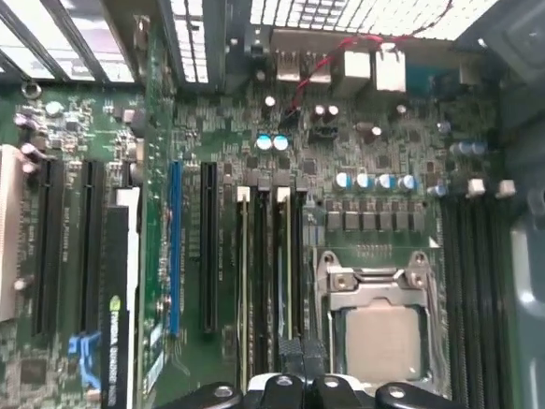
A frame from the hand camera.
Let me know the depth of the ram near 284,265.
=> Roughly 0.205 meters.
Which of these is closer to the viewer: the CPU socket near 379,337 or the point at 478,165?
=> The CPU socket near 379,337.
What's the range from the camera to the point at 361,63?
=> Roughly 0.201 meters.
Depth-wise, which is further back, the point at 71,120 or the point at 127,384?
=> The point at 71,120.
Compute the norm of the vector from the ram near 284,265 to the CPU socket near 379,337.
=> Roughly 0.066 meters.
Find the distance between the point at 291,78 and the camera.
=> Roughly 0.208 meters.
